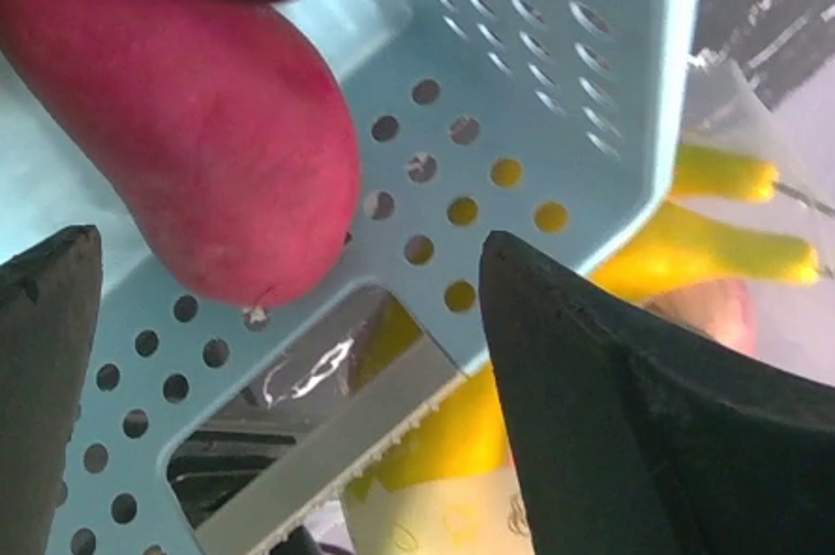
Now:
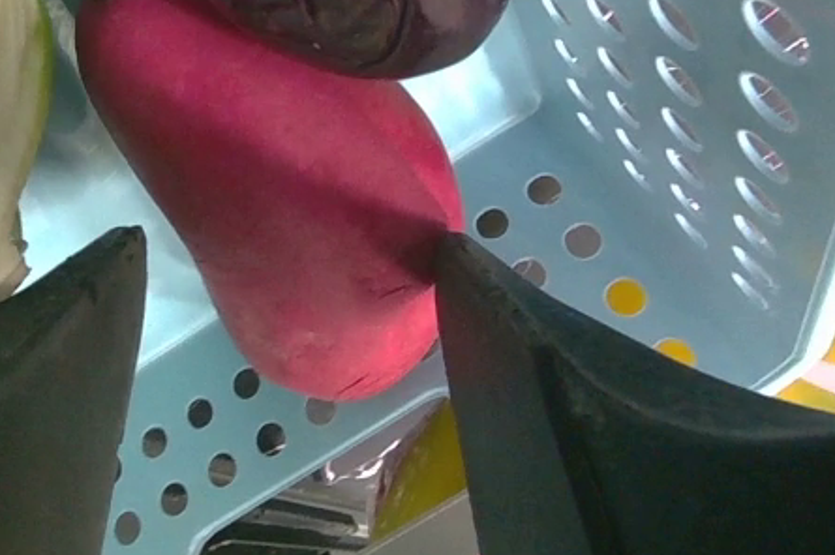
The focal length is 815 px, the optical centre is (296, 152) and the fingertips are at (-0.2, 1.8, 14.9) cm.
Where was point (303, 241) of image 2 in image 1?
[204, 164]
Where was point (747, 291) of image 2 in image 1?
[601, 146]
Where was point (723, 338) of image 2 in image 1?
[588, 192]
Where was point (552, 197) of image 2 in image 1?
[433, 97]
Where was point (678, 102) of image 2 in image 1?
out of view
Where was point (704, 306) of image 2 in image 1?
[571, 168]
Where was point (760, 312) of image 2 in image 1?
[614, 162]
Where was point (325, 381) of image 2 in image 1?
[243, 290]
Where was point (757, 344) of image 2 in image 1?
[615, 190]
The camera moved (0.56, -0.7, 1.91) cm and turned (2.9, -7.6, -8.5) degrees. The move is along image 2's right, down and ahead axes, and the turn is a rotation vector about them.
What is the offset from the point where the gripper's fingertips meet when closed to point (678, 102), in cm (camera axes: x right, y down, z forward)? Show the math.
Same point in image 1: out of view, so can't triangulate
Depth ≈ 13.1 cm
Right of the camera = (x - centre x) × depth / focal length = (678 - 296) × 13.1 / 815 = 6.1 cm
Down from the camera = (y - centre y) × depth / focal length = (102 - 152) × 13.1 / 815 = -0.8 cm
From the fingertips = (right, down, depth) - fingertips = (6.1, -0.8, 13.1) - (-0.2, 1.8, 14.9) = (6.3, -2.6, -1.8) cm
Between the fingers? no
